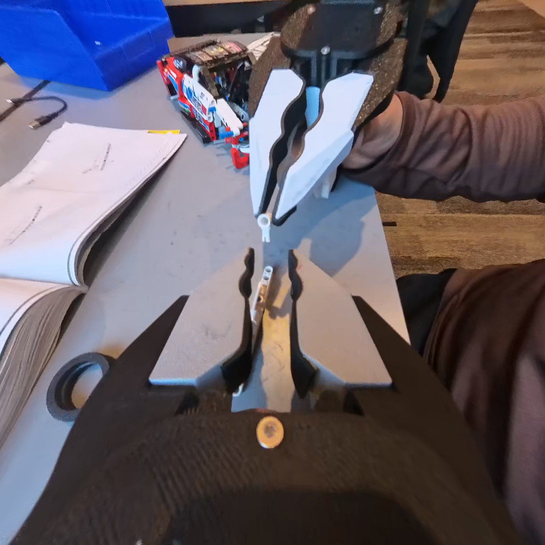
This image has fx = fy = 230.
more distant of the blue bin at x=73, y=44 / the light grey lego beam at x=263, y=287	blue bin
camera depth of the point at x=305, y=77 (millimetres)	155
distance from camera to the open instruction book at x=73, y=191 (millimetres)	271
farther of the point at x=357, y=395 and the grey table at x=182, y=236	grey table at x=182, y=236
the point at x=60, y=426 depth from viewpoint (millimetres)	156
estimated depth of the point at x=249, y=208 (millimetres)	252
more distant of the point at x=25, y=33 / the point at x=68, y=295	point at x=25, y=33
